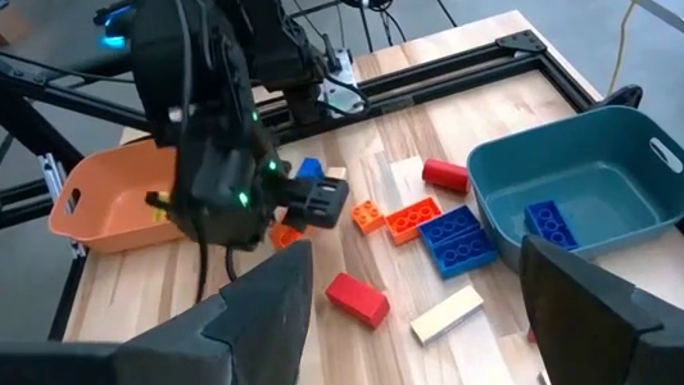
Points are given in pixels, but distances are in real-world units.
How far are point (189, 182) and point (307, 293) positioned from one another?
230 mm

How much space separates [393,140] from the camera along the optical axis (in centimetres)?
62.2

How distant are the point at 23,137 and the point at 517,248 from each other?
2.156ft

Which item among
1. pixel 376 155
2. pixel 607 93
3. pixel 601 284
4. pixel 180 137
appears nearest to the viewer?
pixel 601 284

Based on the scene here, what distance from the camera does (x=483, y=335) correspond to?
1.348ft

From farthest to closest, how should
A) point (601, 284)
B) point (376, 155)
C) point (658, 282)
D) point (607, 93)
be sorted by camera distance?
point (607, 93) → point (376, 155) → point (658, 282) → point (601, 284)

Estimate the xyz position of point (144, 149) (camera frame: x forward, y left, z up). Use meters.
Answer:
(0.651, 0.302, 0.066)

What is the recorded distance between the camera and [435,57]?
727 millimetres

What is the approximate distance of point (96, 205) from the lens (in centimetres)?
64.9

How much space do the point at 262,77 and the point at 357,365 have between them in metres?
0.379

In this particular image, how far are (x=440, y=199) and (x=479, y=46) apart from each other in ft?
1.052

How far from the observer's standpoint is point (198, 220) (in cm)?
31.5

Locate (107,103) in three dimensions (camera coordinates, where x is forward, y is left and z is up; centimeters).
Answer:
(58.7, 32.3, 12.3)

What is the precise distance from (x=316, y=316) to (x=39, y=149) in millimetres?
476

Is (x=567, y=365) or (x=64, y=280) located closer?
(x=567, y=365)

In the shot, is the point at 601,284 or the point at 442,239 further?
the point at 442,239

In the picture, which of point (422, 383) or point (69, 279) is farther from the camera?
point (69, 279)

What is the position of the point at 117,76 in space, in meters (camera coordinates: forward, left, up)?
(0.945, 0.499, 0.259)

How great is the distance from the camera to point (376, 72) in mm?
739

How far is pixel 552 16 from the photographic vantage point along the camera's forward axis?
2202mm

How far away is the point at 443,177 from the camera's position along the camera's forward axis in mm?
527

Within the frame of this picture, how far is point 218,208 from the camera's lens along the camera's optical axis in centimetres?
30.7

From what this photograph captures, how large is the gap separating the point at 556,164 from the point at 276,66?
379 millimetres
